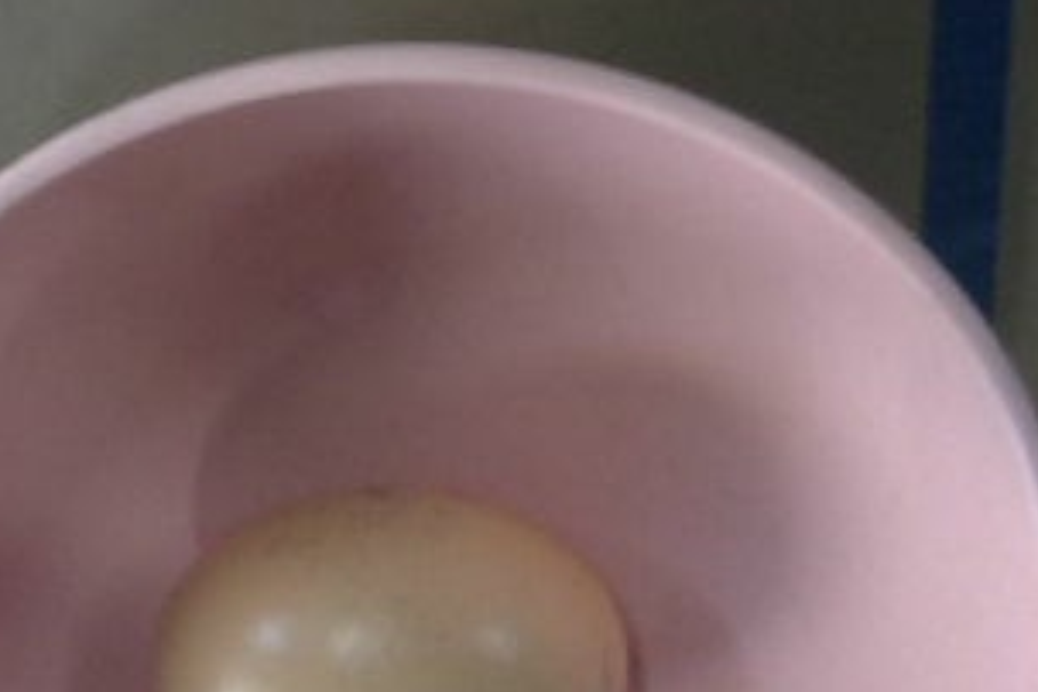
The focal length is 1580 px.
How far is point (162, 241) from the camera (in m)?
0.184
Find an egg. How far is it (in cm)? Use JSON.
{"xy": [392, 662], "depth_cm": 19.0}
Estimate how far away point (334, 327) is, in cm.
20.4
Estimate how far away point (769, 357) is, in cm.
18.4
